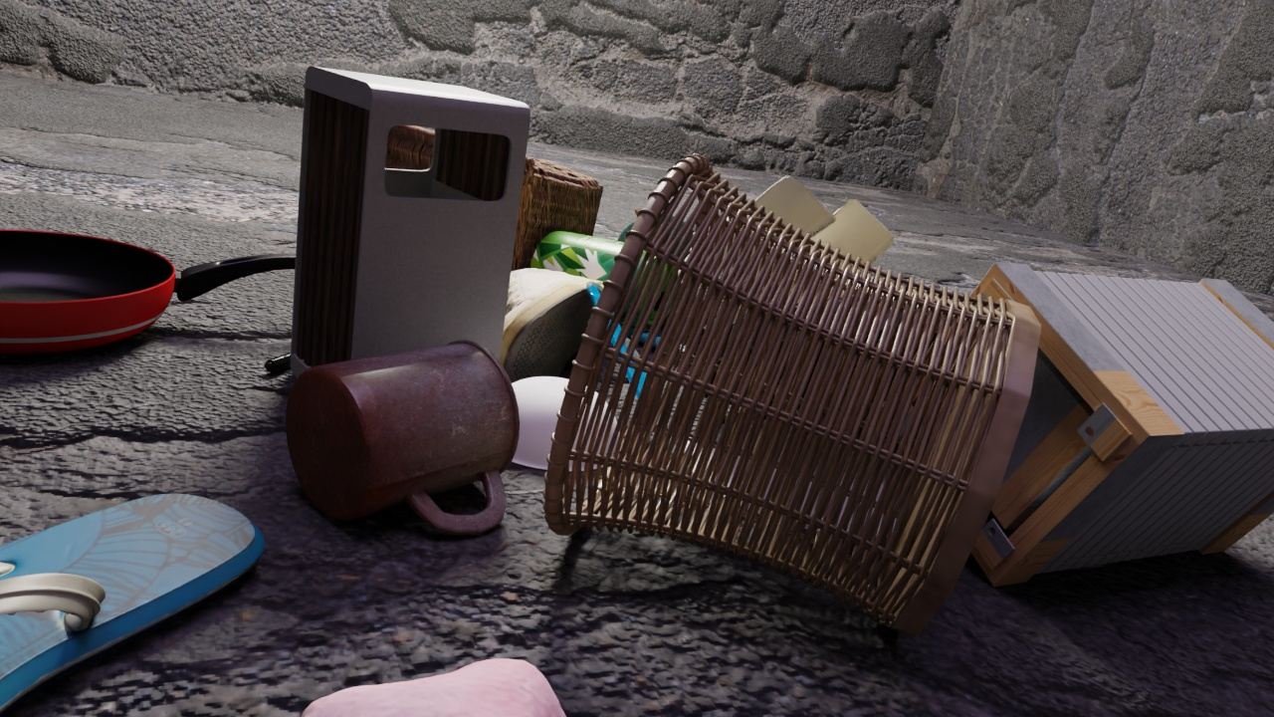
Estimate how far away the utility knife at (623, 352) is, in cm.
71.4
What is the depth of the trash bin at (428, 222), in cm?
66.5
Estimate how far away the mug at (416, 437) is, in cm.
53.2
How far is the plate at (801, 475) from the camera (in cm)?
68.4
